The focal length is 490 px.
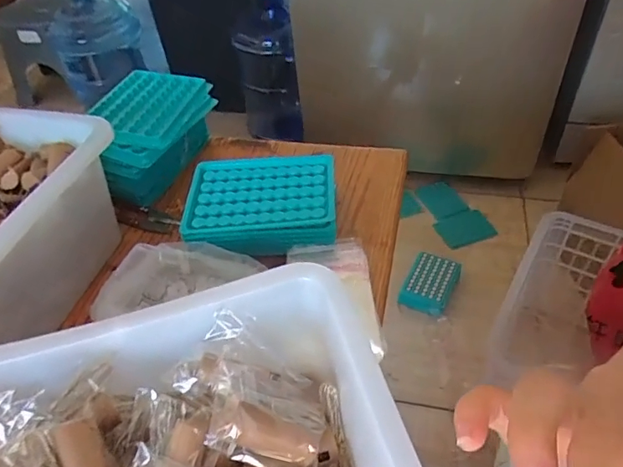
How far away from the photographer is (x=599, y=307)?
2.218 feet

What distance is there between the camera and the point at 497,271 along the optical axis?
1058 millimetres

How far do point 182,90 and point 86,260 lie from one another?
20.9cm

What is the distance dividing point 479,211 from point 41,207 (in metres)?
1.044

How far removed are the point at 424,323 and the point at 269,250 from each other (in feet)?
2.127

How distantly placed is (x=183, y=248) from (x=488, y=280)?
807mm

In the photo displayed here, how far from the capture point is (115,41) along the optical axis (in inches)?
57.21

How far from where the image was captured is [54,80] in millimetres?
1632

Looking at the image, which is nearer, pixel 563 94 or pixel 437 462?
pixel 437 462

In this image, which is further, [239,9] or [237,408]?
[239,9]

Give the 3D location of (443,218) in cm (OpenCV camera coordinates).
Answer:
(32.6, -3.6, 119.2)

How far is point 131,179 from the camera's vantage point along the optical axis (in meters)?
0.465

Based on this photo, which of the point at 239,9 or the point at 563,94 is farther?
the point at 239,9

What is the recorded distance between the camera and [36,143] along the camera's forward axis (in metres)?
0.418

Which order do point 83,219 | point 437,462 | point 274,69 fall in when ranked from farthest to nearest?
point 274,69 > point 437,462 > point 83,219

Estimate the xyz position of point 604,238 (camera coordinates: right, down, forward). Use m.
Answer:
(0.484, 0.008, 0.792)

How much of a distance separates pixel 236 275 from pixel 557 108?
980 mm

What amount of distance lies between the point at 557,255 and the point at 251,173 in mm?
654

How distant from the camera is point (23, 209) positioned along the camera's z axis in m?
0.344

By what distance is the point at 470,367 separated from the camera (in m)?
0.904

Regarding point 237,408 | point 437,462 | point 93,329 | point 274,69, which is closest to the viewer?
point 237,408

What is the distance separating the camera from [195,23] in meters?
1.339

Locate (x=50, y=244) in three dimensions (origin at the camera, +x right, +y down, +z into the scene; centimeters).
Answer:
(-19.1, 0.8, 36.2)
